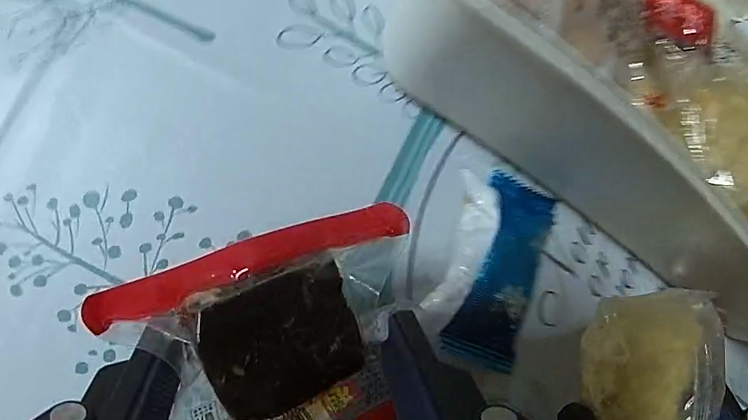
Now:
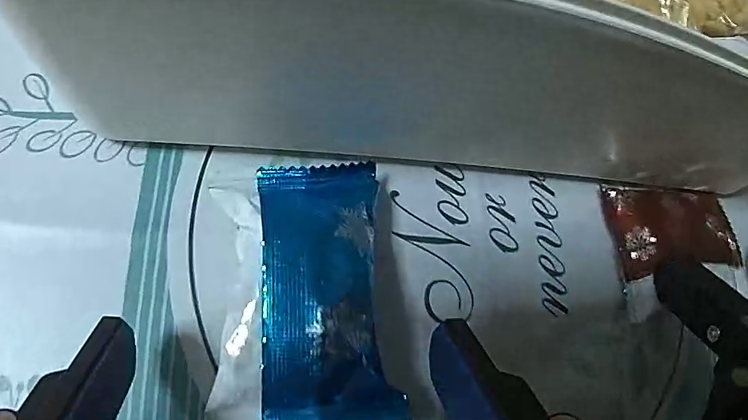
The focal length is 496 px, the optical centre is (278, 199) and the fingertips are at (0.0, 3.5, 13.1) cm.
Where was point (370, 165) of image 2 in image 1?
[554, 201]
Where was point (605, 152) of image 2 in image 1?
[674, 266]
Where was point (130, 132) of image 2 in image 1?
[421, 94]
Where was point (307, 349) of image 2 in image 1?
[489, 306]
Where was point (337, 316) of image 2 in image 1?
[512, 295]
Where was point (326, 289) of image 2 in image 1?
[512, 275]
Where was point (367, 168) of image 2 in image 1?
[553, 203]
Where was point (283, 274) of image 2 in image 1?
[498, 256]
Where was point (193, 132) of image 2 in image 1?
[461, 118]
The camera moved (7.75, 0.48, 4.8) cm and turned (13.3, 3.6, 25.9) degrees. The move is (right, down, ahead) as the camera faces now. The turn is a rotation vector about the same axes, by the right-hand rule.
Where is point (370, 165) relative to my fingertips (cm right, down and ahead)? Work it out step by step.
Match in image 1: (554, 201)
Lens distortion: too large to triangulate
Depth ≈ 14.8 cm
Right of the camera = (x - centre x) × depth / focal length = (370 - 278) × 14.8 / 496 = 2.7 cm
Down from the camera = (y - centre y) × depth / focal length = (165 - 199) × 14.8 / 496 = -1.0 cm
Offset = (right, down, depth) - fingertips = (2.7, -1.0, 14.8) - (0.0, 3.5, 13.1) = (2.7, -4.5, 1.7) cm
Would the fingertips close on that exact spot? no
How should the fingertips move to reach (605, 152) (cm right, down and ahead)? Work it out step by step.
Match in image 1: (674, 266)
Lens distortion: too large to triangulate
Depth ≈ 13.5 cm
Right of the camera ≈ 10.7 cm
Down from the camera ≈ -1.5 cm
Offset = (right, down, depth) - fingertips = (10.7, -1.5, 13.5) - (0.0, 3.5, 13.1) = (10.7, -5.0, 0.4) cm
Would the fingertips close on that exact spot? no
